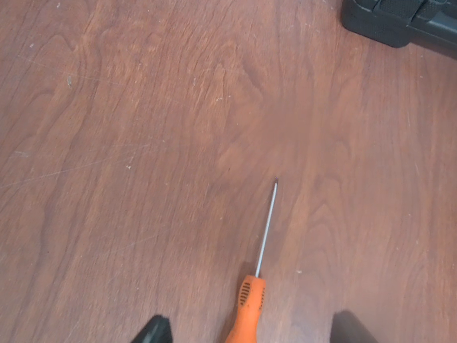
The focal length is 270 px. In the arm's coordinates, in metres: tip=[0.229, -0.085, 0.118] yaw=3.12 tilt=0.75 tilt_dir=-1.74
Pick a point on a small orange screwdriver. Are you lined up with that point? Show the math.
Small orange screwdriver: at (250, 304)
Going straight down, the gripper lands at: (234, 282)
Error right in the image ~ 0.010 m
Error up in the image ~ -0.012 m
Image right, in the arm's axes = (cos(yaw), sin(yaw)) = (cos(3.12), sin(3.12)) = (-1.000, 0.022)
Image up, in the arm's axes = (-sin(yaw), cos(yaw)) = (-0.022, -1.000)
Move = error right * image right + error up * image up = 0.010 * (-1.000, 0.022) + (-0.012) * (-0.022, -1.000) = (-0.010, 0.012) m
New position = tip + move = (0.229, -0.085) + (-0.010, 0.012) = (0.219, -0.073) m
Length of the move = sqrt((-0.010)**2 + 0.012**2) = 0.016 m
Lined up (within 0.02 m)? 0.016 < 0.02, so yes
